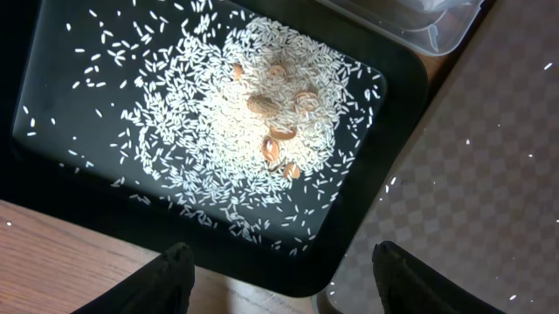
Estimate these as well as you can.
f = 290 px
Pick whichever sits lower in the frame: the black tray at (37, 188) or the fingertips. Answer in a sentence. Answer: The fingertips are lower in the frame.
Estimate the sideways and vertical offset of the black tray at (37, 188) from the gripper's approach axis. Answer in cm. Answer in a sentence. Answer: Shift 16.8 cm left and 3.3 cm down.
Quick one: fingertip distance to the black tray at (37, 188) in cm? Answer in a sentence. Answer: The gap is 19.5 cm.
